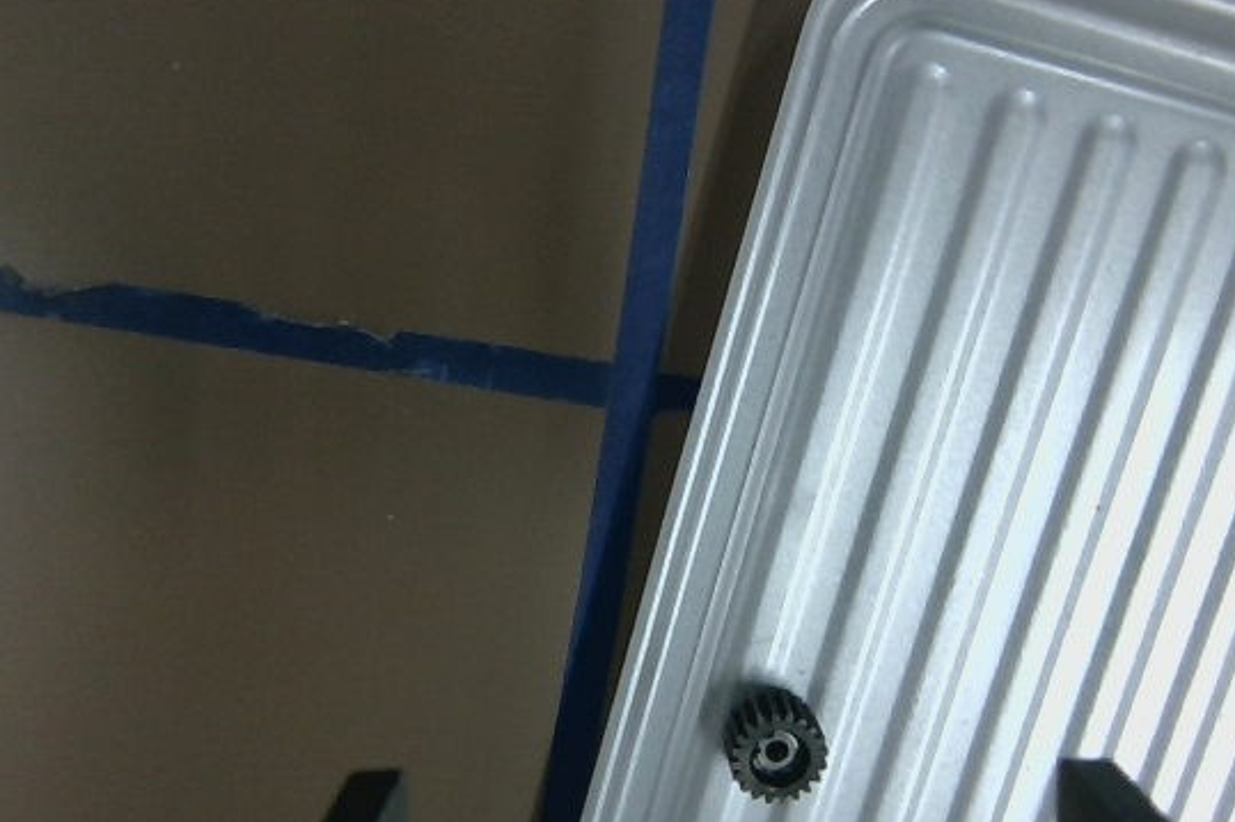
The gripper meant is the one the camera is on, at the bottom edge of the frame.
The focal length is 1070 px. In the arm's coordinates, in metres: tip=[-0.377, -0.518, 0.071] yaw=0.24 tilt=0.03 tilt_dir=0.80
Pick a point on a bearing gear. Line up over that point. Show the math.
Bearing gear: pixel (771, 738)
Where the gripper would land: (691, 629)
Gap right in the picture ≈ 0.016 m
Gap up in the picture ≈ -0.022 m
Picture right, in the arm's axes = (cos(yaw), sin(yaw)) = (cos(0.24), sin(0.24)) = (0.971, 0.238)
Picture up, in the arm's axes = (-sin(yaw), cos(yaw)) = (-0.238, 0.971)
Move = gap right · picture right + gap up · picture up = 0.016 · (0.971, 0.238) + (-0.022) · (-0.238, 0.971) = (0.021, -0.018) m
Target = tip + move = (-0.377, -0.518) + (0.021, -0.018) = (-0.356, -0.536) m
Distance to move = √(0.021² + (-0.018)²) = 0.028 m
Lined up before moving (within 0.02 m)? 0.028 ≥ 0.02, so no
